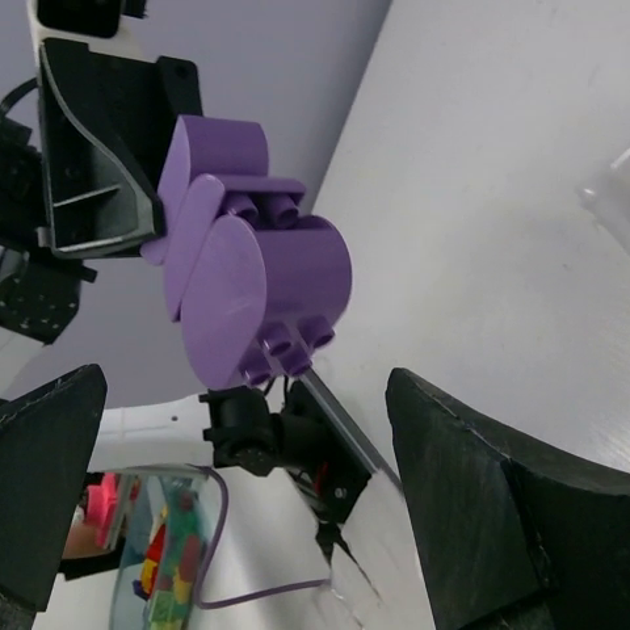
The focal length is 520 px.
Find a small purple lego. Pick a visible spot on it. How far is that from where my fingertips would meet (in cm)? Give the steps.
Where the fingertips would meet: at (243, 376), depth ≈ 14.9 cm
Small purple lego: at (256, 272), depth ≈ 14.2 cm
Ahead = object depth − fingertip depth = 14.2 − 14.9 = -0.7 cm
Right of the fingertips ≈ 0.4 cm
Down from the fingertips ≈ -2.9 cm
Straight-line distance = √(ahead² + right² + down²) = √((-0.7)² + 0.4² + (-2.9)²) = 3.0 cm
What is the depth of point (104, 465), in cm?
51.9
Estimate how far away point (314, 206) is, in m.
0.770
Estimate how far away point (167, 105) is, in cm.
25.7
